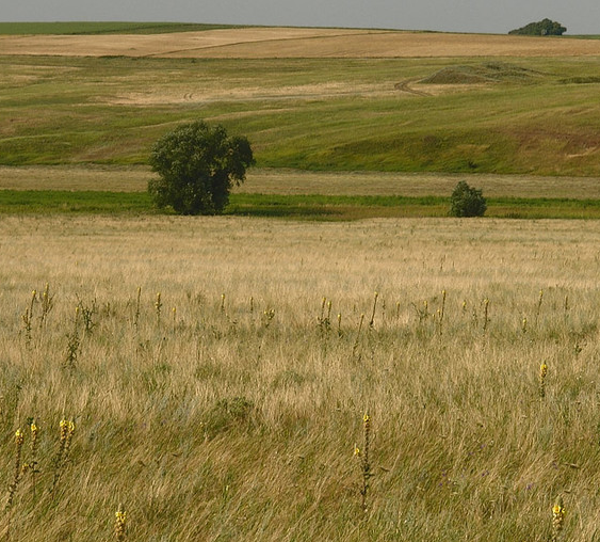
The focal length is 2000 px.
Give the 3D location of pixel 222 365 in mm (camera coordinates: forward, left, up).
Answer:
(15686, 609, -738)

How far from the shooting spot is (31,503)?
9010 mm

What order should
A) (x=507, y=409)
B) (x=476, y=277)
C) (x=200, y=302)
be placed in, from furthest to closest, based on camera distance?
1. (x=476, y=277)
2. (x=200, y=302)
3. (x=507, y=409)

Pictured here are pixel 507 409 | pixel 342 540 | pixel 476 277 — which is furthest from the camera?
pixel 476 277

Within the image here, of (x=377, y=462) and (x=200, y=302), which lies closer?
(x=377, y=462)

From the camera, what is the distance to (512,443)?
11306 mm

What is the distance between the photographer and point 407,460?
419 inches

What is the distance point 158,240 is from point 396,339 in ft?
176

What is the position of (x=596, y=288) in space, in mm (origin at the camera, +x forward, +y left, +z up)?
(32066, -4754, -283)

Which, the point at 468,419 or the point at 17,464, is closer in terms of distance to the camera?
the point at 17,464

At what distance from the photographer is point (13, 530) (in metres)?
8.29

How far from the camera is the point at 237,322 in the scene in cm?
2087

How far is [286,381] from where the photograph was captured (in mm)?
14284

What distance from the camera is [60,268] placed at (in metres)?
40.4

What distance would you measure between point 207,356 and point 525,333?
468 cm

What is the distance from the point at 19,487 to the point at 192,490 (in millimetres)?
813

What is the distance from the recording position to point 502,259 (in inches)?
2099

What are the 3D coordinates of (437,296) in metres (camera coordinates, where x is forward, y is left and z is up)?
(27.98, -1.92, -0.35)

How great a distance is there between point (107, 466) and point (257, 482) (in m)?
0.89

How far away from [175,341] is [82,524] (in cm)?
934

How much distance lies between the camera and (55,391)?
13.1 meters

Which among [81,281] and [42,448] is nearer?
[42,448]

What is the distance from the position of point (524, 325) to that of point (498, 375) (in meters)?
5.43
